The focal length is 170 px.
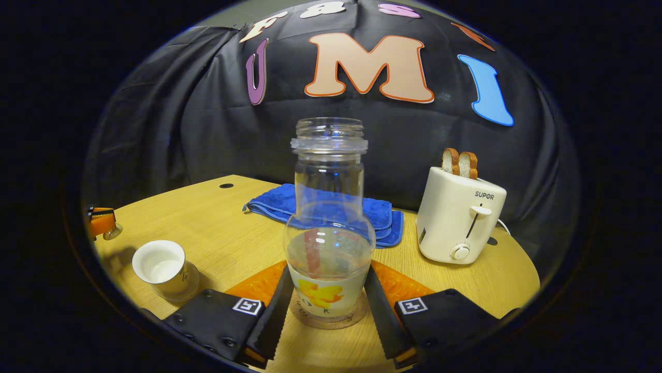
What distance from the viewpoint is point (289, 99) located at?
0.432 meters

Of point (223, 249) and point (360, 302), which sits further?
point (223, 249)

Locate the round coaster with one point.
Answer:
(323, 324)

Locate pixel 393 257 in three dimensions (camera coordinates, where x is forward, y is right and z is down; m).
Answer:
(0.234, 0.100, 0.123)

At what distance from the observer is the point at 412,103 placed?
0.318m

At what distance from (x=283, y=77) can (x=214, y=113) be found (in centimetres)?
44.7

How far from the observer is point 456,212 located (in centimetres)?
17.8

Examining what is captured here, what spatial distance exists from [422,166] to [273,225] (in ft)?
1.256

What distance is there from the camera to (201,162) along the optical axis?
66.8 centimetres

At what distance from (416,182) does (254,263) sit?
1.338 ft

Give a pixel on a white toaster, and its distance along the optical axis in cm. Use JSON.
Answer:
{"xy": [460, 217], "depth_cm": 17.4}

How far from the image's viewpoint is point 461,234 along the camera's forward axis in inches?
6.89

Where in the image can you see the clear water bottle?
[330,228]

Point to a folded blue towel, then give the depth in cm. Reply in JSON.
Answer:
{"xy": [276, 202], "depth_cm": 37.7}

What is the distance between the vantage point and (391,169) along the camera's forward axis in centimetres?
40.0

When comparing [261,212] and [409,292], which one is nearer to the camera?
[409,292]

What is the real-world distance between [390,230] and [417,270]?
0.107m

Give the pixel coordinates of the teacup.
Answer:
(160, 267)

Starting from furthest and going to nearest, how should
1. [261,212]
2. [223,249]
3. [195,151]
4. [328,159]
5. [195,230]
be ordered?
[195,151] → [261,212] → [195,230] → [223,249] → [328,159]

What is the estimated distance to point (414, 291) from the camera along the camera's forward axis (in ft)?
0.247

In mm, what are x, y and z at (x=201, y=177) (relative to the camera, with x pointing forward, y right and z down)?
(679, -706, -84)

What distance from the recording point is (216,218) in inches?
11.81
